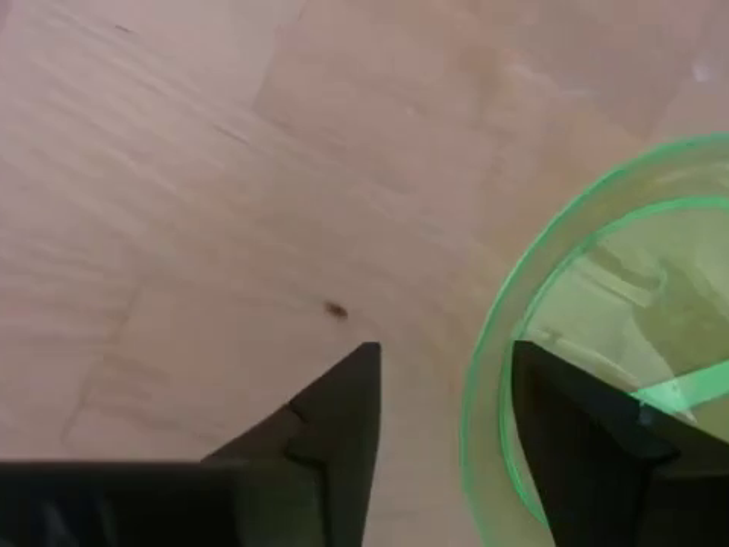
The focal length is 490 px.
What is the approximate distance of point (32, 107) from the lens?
123 millimetres

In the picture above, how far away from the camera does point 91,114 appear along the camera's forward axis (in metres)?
0.125

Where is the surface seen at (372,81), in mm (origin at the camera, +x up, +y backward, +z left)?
(52, -134, -2)

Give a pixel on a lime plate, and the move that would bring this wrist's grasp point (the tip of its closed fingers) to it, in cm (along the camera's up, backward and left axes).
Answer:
(669, 350), offset (-0.7, -5.5, -8.7)

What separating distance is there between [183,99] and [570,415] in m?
0.115

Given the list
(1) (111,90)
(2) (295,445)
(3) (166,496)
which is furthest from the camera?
(1) (111,90)

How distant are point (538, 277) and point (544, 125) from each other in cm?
4.6

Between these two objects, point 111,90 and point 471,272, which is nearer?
point 111,90

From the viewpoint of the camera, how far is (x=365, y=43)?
0.433 ft

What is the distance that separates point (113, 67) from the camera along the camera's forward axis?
0.124 meters

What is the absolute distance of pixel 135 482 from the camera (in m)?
0.036

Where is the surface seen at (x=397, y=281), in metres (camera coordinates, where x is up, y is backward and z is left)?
(-0.002, -0.145, -0.010)

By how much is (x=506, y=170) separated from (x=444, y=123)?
2.3cm

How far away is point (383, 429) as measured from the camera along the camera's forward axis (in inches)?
6.04

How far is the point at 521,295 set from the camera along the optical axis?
0.498ft

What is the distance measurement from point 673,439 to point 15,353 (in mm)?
148

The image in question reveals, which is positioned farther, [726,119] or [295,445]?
[726,119]

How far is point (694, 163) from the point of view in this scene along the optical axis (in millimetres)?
153
